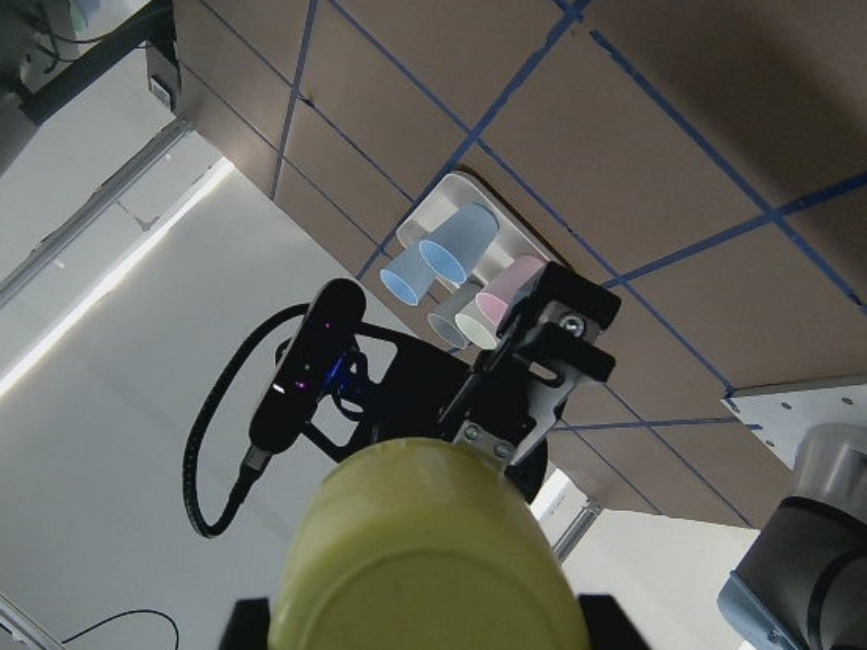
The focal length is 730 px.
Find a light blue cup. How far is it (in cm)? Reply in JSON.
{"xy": [454, 246], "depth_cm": 90.3}
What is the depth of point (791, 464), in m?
0.876
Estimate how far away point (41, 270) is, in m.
1.418
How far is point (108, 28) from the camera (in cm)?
134.9
